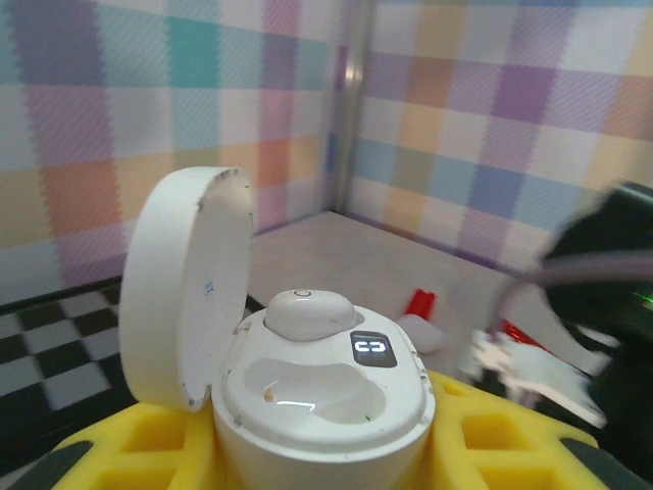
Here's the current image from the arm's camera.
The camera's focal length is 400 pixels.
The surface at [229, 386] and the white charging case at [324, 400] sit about 0.016 metres from each other.
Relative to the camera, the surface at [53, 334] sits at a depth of 0.384 metres.
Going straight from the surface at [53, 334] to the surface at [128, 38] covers 0.356 metres.
